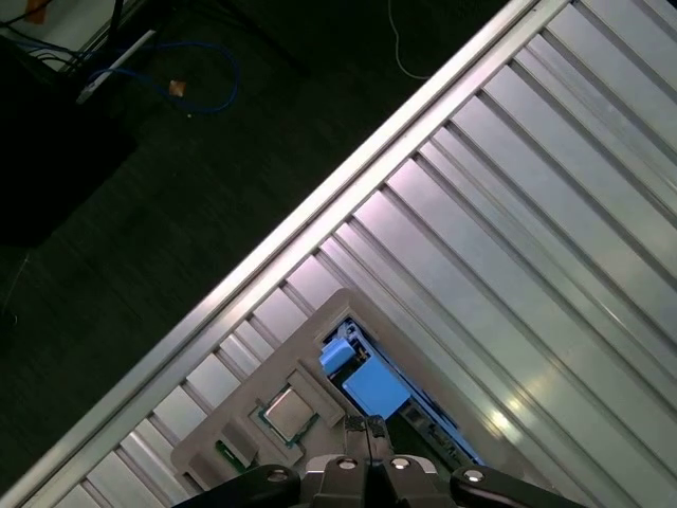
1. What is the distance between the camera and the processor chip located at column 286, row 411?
Around 0.333 m.
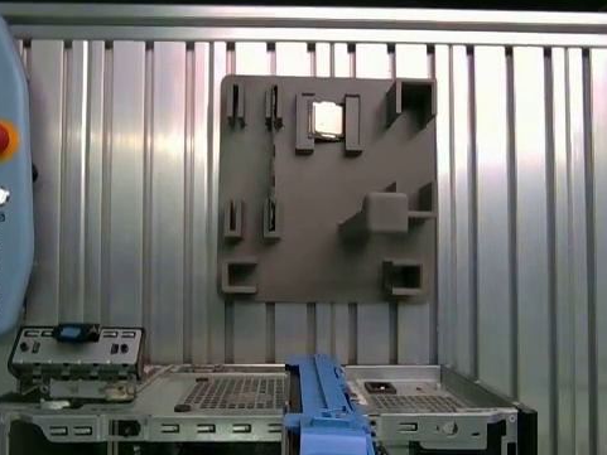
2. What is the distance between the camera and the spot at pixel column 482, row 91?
Around 0.508 m.
